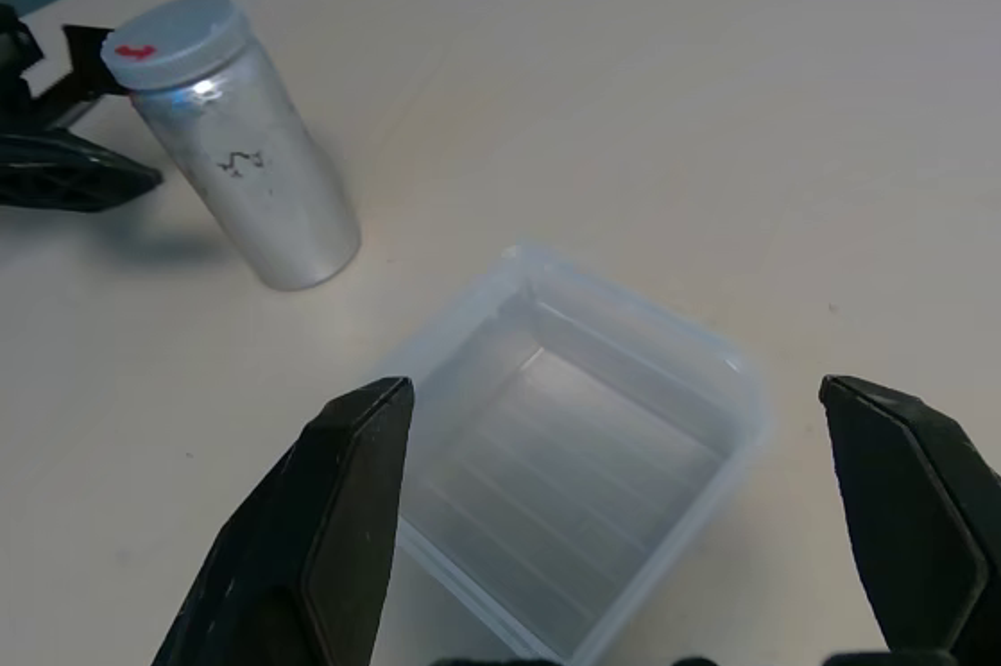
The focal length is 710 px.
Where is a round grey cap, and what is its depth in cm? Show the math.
Pixel: (176, 42)
Endpoints: (114, 74), (240, 10)
Size in pixels = √((240 − 114)² + (74 − 10)²) = 141 px
Real size ≈ 4.8 cm
Distance = focal length × real size ÷ size in pixels = 710 × 4.8 ÷ 141 = 24.2 cm
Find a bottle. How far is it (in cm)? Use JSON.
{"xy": [205, 86], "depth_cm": 24.7}
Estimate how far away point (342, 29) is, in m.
0.495
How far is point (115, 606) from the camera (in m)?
0.231
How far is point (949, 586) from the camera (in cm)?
8.2
